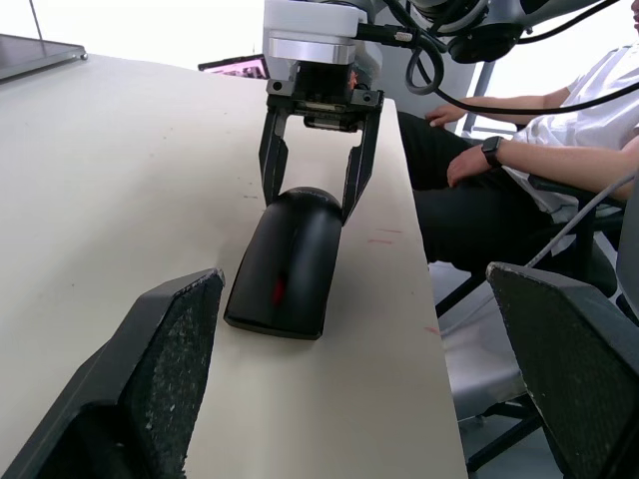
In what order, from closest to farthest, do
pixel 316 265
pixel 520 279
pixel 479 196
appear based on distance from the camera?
pixel 520 279 → pixel 316 265 → pixel 479 196

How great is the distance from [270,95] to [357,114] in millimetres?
59

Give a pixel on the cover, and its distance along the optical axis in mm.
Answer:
(290,254), 236 mm

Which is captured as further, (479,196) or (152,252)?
(479,196)

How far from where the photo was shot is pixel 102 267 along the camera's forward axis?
256 mm

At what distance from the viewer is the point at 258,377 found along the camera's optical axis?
202mm

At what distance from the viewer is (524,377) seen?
88 mm

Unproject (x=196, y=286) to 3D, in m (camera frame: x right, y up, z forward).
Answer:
(-0.027, -0.010, 0.084)

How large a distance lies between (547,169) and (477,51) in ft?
2.004

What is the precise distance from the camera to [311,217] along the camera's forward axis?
256 millimetres

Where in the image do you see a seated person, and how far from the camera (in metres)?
(518,149), 0.880 metres

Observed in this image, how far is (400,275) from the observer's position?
0.284 meters

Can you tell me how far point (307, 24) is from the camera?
0.580ft

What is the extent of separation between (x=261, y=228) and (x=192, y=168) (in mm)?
167

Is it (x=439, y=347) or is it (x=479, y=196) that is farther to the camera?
(x=479, y=196)

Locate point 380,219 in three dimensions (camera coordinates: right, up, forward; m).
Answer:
(0.055, 0.018, 0.350)

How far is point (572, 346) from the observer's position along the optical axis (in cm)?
7.1

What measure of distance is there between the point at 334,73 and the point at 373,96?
0.090ft

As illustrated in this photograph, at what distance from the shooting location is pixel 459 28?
0.322 metres
